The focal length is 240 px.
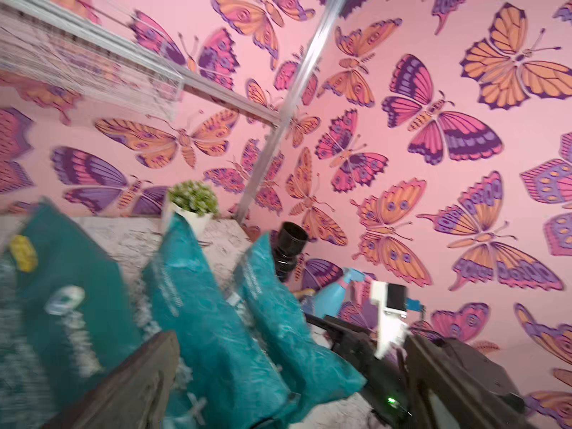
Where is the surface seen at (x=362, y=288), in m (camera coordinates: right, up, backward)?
(0.210, -0.190, -0.660)

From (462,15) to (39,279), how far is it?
0.800 m

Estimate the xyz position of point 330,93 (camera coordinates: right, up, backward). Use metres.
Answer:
(0.137, 0.351, -0.731)

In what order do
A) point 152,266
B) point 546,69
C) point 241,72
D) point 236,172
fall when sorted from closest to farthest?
point 152,266, point 546,69, point 241,72, point 236,172

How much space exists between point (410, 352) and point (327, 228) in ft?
2.088

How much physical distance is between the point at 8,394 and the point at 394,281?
0.635m

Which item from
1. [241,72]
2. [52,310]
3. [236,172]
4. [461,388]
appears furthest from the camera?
[236,172]

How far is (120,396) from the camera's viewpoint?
0.216ft

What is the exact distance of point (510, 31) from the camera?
0.463 m

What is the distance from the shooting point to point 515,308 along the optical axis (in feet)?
1.499

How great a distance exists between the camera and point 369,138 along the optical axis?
2.133ft

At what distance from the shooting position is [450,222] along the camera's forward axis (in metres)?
0.527

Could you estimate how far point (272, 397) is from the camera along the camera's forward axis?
0.624ft

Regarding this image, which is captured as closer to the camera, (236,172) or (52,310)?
(52,310)

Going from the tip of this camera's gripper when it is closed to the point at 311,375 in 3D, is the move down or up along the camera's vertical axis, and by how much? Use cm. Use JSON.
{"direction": "down", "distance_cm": 9.3}

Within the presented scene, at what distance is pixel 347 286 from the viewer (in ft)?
2.252

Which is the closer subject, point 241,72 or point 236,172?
point 241,72

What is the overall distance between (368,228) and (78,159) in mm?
723

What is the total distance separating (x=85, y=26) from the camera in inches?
17.12

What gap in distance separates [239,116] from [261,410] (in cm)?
72.6

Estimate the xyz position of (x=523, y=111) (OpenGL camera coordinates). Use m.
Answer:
(0.459, 0.186, -0.451)

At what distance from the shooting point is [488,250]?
485mm

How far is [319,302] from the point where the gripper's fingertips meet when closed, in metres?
0.597

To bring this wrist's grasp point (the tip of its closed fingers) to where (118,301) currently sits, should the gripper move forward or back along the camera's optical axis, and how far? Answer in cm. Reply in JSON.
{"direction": "forward", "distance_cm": 7.6}

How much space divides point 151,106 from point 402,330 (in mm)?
674

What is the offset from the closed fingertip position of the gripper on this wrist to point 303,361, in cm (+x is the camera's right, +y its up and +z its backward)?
(1.5, -8.5, -13.9)

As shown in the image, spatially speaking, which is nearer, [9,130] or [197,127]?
[9,130]
